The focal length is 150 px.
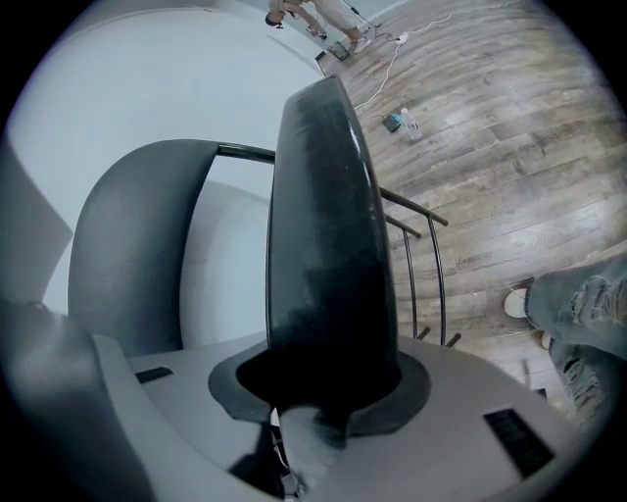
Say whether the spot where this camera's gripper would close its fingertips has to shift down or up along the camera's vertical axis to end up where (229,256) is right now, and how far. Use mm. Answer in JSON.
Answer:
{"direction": "up", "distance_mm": 47}

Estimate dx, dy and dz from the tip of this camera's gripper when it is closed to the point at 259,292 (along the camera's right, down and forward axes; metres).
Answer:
(-0.092, 0.018, 0.143)

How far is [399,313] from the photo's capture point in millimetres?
646

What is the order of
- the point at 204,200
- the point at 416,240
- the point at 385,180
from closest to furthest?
the point at 204,200, the point at 416,240, the point at 385,180

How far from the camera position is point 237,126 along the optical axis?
28.9 cm

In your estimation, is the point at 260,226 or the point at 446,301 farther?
the point at 446,301

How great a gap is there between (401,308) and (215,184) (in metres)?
0.838

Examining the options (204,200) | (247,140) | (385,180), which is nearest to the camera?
(204,200)

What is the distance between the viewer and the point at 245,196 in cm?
27.2

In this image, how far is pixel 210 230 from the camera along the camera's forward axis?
0.216 metres

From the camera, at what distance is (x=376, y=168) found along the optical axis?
79.3 centimetres

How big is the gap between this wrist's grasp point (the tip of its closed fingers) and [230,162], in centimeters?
34.3

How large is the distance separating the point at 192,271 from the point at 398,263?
0.774m

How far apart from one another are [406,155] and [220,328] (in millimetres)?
1049

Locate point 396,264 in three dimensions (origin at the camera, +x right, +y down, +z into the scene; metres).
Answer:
(0.407, 0.058, 0.683)

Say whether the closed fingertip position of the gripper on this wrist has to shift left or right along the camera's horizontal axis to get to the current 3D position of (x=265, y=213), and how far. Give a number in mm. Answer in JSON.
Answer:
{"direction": "left", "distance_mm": 97}

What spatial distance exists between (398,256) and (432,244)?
0.564ft

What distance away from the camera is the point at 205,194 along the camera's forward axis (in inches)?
8.65

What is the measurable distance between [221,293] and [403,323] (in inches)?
30.30

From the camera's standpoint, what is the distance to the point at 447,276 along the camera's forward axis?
507mm

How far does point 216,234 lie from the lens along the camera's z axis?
0.222 m

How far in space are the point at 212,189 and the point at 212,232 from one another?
0.086 m

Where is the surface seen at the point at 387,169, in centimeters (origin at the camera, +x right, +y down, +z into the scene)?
(42.3, -48.7, 74.5)

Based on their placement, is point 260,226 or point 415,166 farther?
point 415,166

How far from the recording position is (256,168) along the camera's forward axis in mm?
309

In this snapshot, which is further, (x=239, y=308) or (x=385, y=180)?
(x=385, y=180)

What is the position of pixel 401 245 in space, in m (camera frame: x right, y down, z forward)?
(0.428, -0.035, 0.671)
